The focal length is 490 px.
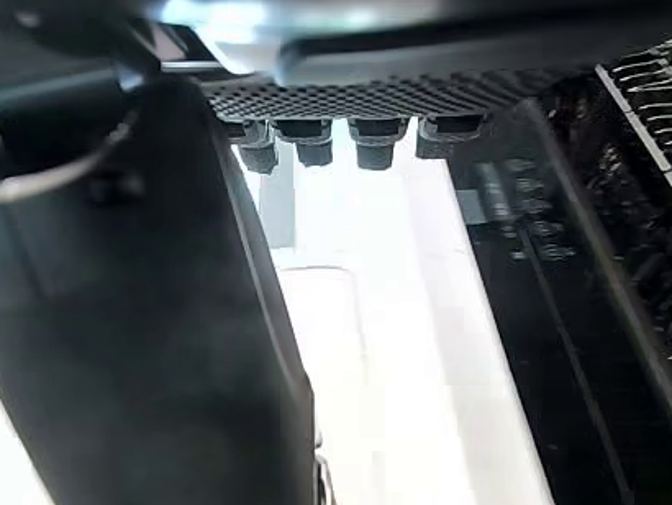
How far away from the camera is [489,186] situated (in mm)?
414

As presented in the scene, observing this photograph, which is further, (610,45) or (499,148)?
(499,148)

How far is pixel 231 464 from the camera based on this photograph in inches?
2.59

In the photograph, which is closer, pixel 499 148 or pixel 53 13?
pixel 53 13

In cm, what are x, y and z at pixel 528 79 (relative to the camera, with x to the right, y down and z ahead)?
(2.9, -2.6, 7.4)

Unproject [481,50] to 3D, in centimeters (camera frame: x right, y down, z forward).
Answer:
(1.6, -2.2, 5.4)

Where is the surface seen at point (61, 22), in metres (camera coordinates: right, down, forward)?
(-0.028, -0.024, 0.052)

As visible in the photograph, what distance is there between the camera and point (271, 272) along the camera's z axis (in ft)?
0.22

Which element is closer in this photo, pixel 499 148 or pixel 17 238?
pixel 17 238

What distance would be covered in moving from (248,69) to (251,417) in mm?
44

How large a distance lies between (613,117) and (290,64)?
20.56 inches

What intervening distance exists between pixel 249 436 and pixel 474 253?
31.9 centimetres

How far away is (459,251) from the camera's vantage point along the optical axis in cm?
34.0

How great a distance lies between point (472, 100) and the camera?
85 mm

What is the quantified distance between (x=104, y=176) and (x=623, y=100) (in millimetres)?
559

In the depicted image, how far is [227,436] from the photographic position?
0.212ft

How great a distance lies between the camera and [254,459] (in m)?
0.07

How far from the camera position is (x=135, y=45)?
0.06 m

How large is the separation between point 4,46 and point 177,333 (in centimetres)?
3.6

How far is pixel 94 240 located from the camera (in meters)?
0.05

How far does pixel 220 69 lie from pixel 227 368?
0.138 feet
